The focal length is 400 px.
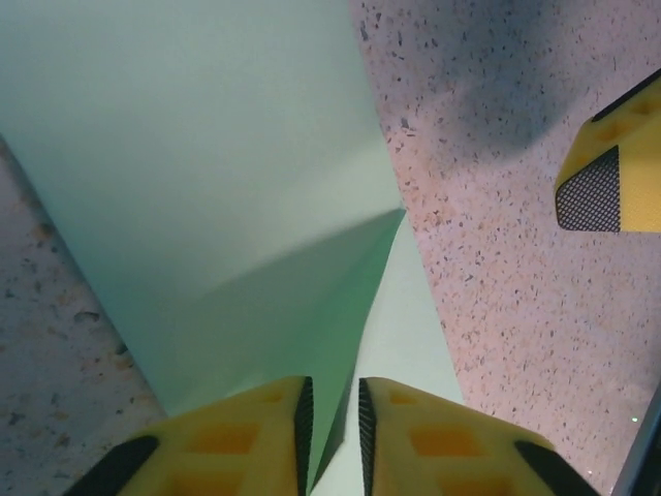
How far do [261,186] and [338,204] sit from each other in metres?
0.026

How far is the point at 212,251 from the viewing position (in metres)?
0.101

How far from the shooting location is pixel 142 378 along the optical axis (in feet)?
0.303

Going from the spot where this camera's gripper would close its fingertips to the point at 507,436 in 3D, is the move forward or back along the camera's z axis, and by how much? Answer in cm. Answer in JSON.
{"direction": "back", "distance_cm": 3.1}

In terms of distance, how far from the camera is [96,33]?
0.084 meters

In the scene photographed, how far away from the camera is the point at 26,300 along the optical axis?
79 mm

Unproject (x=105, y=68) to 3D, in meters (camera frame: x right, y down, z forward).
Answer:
(-0.048, -0.038, 0.085)

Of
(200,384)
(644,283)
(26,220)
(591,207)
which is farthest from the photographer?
(644,283)

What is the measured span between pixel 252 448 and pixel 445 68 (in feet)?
0.471

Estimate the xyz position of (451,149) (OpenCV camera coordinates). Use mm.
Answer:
(47, -38, 154)

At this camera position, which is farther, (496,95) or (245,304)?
(496,95)

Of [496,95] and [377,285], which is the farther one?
[496,95]

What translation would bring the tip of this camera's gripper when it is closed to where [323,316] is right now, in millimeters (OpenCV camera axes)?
(-3, -13, 29)

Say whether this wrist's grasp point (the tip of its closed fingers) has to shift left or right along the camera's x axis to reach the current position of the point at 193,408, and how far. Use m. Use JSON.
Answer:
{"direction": "left", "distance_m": 0.035}

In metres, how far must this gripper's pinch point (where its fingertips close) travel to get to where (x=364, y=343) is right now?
0.041

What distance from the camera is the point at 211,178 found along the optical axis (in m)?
0.100

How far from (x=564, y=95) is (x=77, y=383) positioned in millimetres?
239

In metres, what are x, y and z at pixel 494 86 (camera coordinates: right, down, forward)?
(0.069, -0.068, 0.169)

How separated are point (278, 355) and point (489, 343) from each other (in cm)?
10.5

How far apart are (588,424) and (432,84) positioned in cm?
22.8

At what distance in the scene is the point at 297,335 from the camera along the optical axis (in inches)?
4.60

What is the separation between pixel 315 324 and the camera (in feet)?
0.395

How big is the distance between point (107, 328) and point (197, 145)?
4.7 centimetres

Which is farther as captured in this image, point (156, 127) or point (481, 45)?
point (481, 45)

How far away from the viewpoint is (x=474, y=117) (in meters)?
0.162

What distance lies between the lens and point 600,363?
251 mm

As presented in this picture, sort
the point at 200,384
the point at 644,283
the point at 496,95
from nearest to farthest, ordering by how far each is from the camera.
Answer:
the point at 200,384 < the point at 496,95 < the point at 644,283
